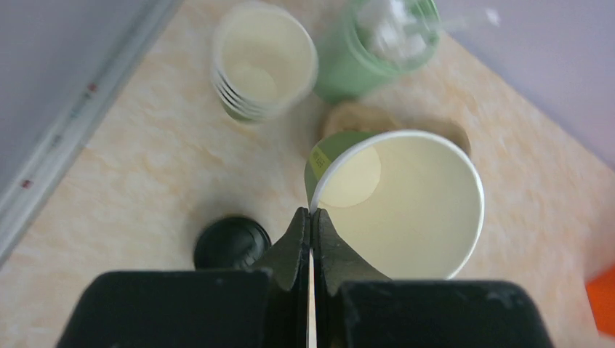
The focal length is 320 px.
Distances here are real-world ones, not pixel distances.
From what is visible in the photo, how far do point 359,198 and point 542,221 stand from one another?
1.749 ft

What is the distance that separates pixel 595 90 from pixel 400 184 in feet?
1.71

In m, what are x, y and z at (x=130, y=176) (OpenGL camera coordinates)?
(-0.216, -0.004, -0.384)

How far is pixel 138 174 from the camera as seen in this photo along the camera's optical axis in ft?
1.27

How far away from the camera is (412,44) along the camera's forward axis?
29.7 cm

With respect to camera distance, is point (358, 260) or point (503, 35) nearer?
point (358, 260)

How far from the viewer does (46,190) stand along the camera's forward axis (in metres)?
0.38

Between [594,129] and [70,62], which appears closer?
[70,62]

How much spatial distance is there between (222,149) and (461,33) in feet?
1.44

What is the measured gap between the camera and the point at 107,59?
1.361 feet

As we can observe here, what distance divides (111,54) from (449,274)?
1.537 ft

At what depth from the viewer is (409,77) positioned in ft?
1.66

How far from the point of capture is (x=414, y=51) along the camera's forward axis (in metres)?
0.30

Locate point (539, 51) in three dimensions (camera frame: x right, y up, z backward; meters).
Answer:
(0.368, 0.194, -0.487)

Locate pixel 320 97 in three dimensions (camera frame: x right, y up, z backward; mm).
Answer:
(19, 109, -451)

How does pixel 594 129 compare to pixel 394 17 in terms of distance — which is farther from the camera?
pixel 594 129

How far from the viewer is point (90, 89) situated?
1.347 feet

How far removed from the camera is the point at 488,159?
1.792ft

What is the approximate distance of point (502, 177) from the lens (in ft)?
1.82

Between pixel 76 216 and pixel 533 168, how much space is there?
727 mm

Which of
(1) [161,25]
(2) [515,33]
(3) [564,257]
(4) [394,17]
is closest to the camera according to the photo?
(4) [394,17]

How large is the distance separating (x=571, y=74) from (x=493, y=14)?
167mm

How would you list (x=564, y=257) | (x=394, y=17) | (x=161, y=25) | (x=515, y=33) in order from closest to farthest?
(x=394, y=17)
(x=161, y=25)
(x=515, y=33)
(x=564, y=257)
